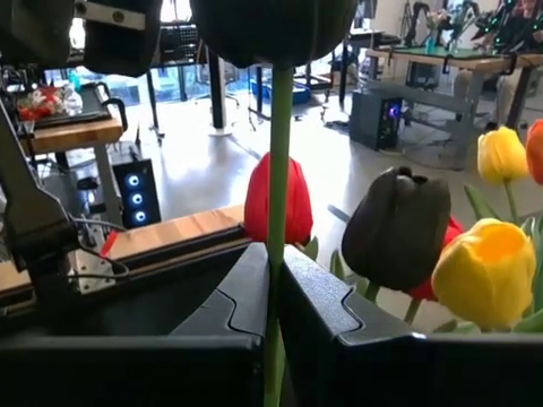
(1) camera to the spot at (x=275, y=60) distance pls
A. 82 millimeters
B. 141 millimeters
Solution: A
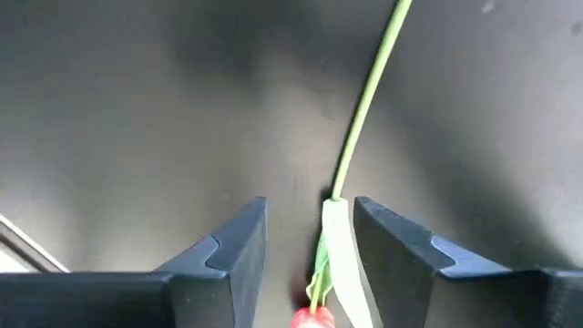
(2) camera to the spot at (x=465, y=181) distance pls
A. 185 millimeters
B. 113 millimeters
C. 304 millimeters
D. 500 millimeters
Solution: A
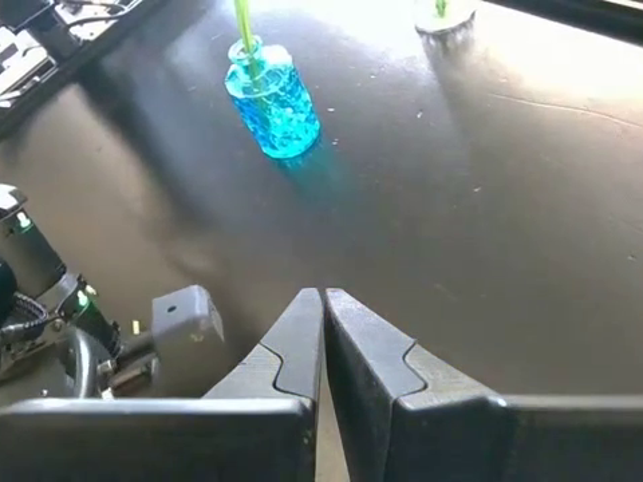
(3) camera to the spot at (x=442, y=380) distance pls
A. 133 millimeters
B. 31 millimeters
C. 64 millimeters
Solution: C
